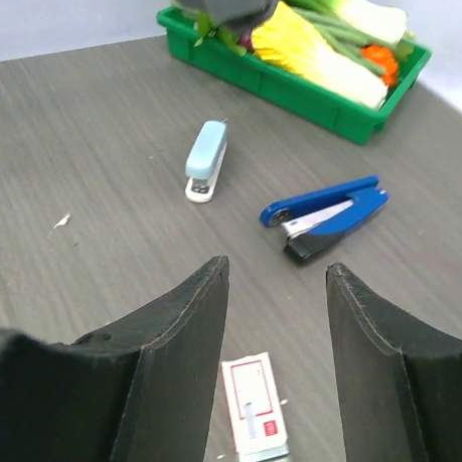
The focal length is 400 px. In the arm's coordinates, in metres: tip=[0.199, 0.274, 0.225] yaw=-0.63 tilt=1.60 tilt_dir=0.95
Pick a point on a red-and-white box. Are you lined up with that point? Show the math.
Red-and-white box: at (260, 436)
Spot straight below the gripper: (244, 415)
Offset right in the picture ≈ 0.013 m
Offset up in the picture ≈ -0.013 m
Picture right, in the arm's axes = (cos(yaw), sin(yaw)) = (cos(-0.63), sin(-0.63)) = (0.808, -0.589)
Picture up, in the arm's axes = (-sin(yaw), cos(yaw)) = (0.589, 0.808)
Move = offset right × picture right + offset up × picture up = 0.013 × (0.808, -0.589) + (-0.013) × (0.589, 0.808) = (0.003, -0.018) m
New position = tip + move = (0.199, 0.274) + (0.003, -0.018) = (0.202, 0.256) m
Length of the move = √(0.003² + (-0.018)²) = 0.018 m
Lined up (within 0.02 m)? 0.018 < 0.02, so yes
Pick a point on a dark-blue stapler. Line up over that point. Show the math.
Dark-blue stapler: at (318, 217)
Spot straight below the gripper: (244, 415)
Offset right in the picture ≈ 0.063 m
Offset up in the picture ≈ 0.195 m
Picture right, in the arm's axes = (cos(yaw), sin(yaw)) = (cos(-0.63), sin(-0.63)) = (0.808, -0.589)
Picture up, in the arm's axes = (-sin(yaw), cos(yaw)) = (0.589, 0.808)
Move = offset right × picture right + offset up × picture up = 0.063 × (0.808, -0.589) + 0.195 × (0.589, 0.808) = (0.166, 0.120) m
New position = tip + move = (0.199, 0.274) + (0.166, 0.120) = (0.365, 0.394) m
Length of the move = √(0.166² + 0.120²) = 0.205 m
Lined up to begin with (within 0.02 m)? 0.205 ≥ 0.02, so no
